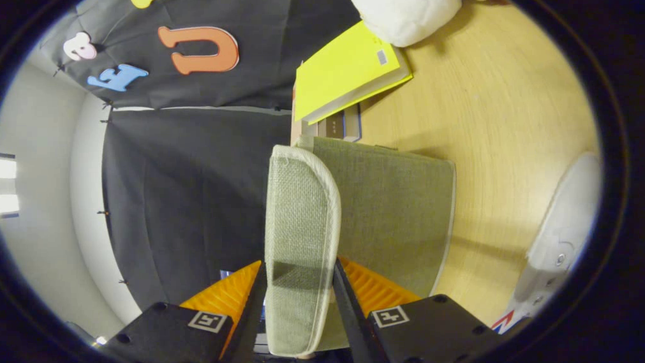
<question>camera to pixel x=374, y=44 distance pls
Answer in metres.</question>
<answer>Pixel x=374, y=44 is at a depth of 0.240 metres.</answer>
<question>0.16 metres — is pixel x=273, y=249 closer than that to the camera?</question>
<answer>Yes.</answer>
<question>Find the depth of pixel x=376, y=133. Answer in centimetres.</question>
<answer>In this image, the depth of pixel x=376, y=133 is roughly 34.9 centimetres.</answer>
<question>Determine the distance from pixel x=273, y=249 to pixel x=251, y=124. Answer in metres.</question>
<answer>The distance from pixel x=273, y=249 to pixel x=251, y=124 is 0.882 metres.</answer>
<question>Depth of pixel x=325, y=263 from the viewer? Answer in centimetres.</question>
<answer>The camera is separated from pixel x=325, y=263 by 12.0 centimetres.</answer>
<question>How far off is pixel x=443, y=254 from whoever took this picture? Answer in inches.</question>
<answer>Pixel x=443, y=254 sits 7.1 inches from the camera.</answer>
